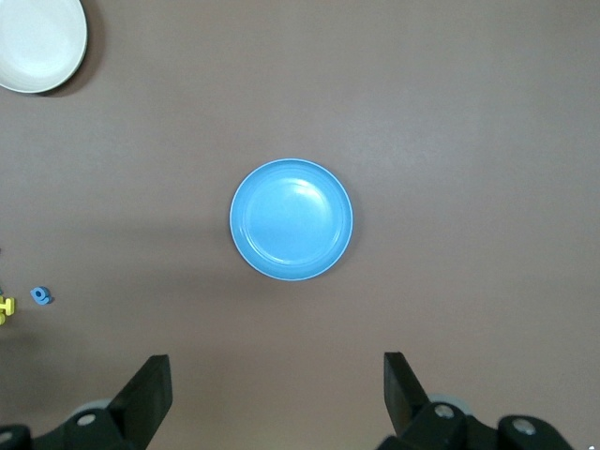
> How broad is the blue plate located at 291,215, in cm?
about 19.6cm
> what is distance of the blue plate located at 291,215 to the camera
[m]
about 0.598m
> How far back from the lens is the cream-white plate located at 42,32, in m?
about 0.583m
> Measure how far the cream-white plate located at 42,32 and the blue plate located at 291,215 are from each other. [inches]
about 19.7in
